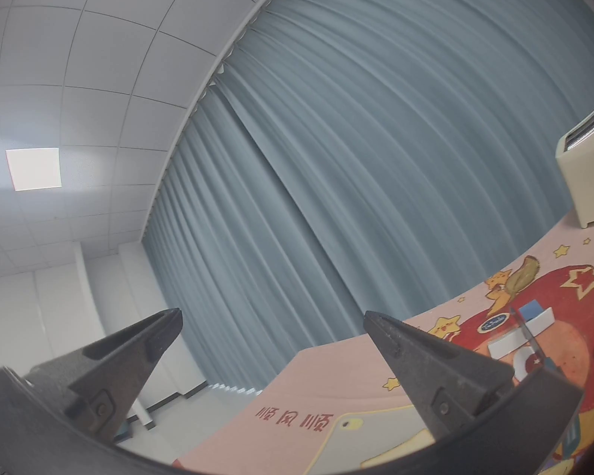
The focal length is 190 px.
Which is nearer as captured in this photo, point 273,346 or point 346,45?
point 346,45

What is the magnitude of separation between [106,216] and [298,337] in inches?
114.14

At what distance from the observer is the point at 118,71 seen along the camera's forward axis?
30.41 inches

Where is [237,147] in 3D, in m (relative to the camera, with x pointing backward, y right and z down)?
(-1.320, -0.442, -0.680)

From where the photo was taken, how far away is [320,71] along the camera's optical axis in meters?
0.892

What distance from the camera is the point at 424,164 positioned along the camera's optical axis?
0.780 m

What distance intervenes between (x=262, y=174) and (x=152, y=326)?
1255mm

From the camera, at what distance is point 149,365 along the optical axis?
61 mm

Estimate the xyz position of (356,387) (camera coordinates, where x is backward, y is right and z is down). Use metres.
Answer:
(-0.364, 0.135, 0.327)

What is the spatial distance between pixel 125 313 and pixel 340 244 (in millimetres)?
3633

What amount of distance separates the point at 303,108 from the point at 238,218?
2.972 feet

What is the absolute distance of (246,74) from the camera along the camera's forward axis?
3.791 feet

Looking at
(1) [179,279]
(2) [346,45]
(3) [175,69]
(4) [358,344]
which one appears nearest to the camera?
(4) [358,344]

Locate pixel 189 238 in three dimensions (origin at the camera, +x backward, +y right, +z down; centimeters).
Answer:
(-189.8, -114.4, 2.4)

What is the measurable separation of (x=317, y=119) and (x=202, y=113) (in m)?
1.250

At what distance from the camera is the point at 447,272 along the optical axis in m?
0.822

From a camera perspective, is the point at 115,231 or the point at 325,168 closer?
the point at 325,168

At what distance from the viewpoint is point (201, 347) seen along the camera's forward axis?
233.4 centimetres

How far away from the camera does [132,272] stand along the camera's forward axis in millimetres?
2638

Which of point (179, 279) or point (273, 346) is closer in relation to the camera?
point (273, 346)

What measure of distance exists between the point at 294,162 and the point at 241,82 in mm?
830

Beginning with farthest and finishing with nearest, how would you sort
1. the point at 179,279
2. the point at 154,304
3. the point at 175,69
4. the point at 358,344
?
the point at 154,304 > the point at 179,279 > the point at 175,69 > the point at 358,344

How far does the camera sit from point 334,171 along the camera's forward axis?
1040mm
